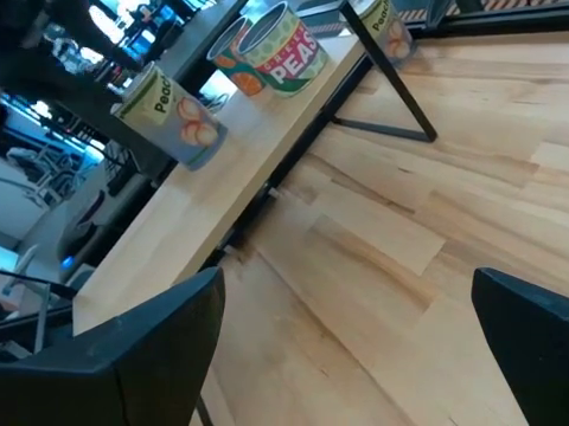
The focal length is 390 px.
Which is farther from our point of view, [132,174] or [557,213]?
[132,174]

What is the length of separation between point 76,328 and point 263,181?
0.863 feet

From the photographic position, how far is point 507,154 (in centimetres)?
34.0

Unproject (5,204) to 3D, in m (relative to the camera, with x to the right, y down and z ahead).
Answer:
(-3.065, -0.098, 4.507)

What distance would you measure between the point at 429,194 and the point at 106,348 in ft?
1.196

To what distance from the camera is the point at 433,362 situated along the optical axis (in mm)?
287

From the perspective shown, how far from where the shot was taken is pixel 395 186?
0.422 metres

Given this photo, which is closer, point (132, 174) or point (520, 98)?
point (520, 98)

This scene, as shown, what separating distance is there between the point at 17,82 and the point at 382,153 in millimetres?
366

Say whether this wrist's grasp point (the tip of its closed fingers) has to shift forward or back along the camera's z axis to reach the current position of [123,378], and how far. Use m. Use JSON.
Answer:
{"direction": "back", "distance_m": 0.045}

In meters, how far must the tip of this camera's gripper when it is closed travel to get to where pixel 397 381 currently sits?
0.235

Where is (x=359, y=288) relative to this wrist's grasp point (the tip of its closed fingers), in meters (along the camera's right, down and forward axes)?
(0.056, 0.056, 0.272)

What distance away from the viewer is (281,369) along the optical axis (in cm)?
39.3

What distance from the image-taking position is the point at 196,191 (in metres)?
0.401

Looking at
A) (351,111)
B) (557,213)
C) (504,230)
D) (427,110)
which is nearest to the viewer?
(557,213)

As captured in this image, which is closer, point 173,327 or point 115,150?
point 173,327

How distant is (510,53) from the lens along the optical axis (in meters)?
0.407

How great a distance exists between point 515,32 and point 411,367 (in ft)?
1.283

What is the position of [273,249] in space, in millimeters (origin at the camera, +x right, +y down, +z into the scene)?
(-13, 48, 518)

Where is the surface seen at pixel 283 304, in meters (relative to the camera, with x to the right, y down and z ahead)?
(0.001, 0.106, 0.444)

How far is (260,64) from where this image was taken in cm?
34.3

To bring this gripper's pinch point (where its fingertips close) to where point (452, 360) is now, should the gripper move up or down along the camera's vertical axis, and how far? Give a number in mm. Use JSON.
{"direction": "down", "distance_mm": 92}

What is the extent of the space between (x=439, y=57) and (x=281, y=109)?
267 mm

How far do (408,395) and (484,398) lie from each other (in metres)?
0.058

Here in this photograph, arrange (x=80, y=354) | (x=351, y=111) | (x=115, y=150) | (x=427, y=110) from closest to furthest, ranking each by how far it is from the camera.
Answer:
1. (x=80, y=354)
2. (x=427, y=110)
3. (x=351, y=111)
4. (x=115, y=150)

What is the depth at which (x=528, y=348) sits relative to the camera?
79mm

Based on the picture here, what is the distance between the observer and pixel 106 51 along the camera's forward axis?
0.350m
